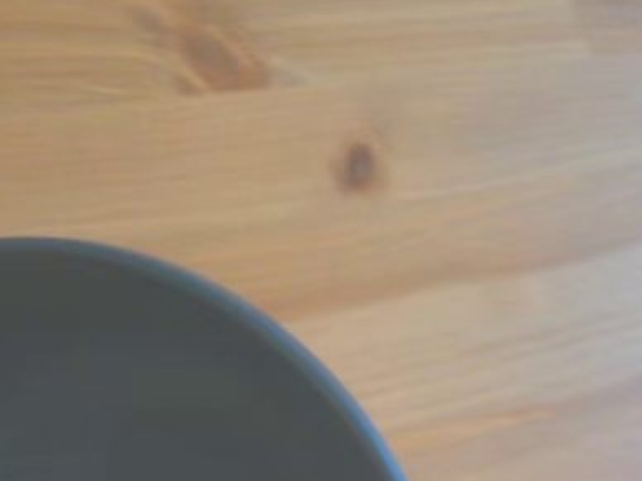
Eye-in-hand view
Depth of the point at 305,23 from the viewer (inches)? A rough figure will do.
Depth: 14 in.

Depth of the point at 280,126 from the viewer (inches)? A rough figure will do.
Depth: 14 in.

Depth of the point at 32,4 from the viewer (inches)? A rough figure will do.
Depth: 13 in.

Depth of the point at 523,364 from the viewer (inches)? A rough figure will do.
Depth: 14 in.

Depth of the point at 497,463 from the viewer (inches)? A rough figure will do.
Depth: 14 in.

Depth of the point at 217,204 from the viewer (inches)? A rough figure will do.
Depth: 13 in.

